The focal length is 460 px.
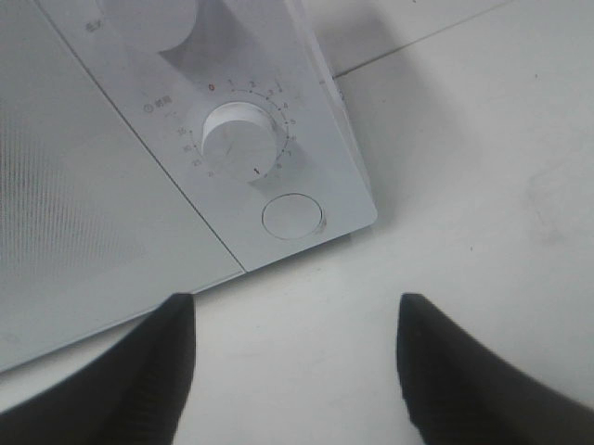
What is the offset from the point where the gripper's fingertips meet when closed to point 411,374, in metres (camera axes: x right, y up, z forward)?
(0.027, -0.009, -0.011)

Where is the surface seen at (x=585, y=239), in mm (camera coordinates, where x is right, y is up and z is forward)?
(142, -18, 231)

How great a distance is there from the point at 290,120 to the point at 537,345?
15.4cm

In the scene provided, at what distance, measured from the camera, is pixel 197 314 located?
1.054 feet

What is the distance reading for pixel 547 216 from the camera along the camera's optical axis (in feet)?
0.823

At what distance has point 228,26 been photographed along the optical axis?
0.668 feet

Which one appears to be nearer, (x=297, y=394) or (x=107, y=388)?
(x=107, y=388)

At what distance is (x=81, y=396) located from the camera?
0.071 meters

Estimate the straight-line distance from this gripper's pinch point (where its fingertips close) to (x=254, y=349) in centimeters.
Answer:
16.7

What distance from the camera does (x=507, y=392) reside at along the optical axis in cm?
7.5

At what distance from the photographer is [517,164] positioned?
28.8cm

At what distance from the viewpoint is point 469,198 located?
28.5 cm

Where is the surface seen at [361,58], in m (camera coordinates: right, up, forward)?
(0.068, 0.154, 0.494)

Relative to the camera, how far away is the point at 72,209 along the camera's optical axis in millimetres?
258

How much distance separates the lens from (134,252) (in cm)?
28.2

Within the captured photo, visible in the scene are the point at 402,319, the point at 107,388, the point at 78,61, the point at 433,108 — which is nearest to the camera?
the point at 107,388

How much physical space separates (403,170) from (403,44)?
20.3cm

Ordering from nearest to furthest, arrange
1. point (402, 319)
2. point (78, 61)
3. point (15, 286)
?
point (402, 319) < point (78, 61) < point (15, 286)

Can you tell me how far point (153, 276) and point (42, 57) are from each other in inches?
5.71

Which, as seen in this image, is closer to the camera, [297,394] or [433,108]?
[297,394]

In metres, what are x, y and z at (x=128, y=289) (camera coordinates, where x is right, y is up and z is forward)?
(-0.109, -0.055, 0.301)

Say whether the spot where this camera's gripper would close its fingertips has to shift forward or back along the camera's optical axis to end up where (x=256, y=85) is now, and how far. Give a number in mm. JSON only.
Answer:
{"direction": "forward", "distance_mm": 101}

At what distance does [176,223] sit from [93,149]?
2.43 inches

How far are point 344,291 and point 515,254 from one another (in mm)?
96

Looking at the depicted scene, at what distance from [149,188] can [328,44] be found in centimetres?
37.4

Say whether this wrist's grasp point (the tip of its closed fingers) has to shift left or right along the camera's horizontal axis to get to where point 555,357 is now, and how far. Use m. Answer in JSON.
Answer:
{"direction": "right", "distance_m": 0.109}
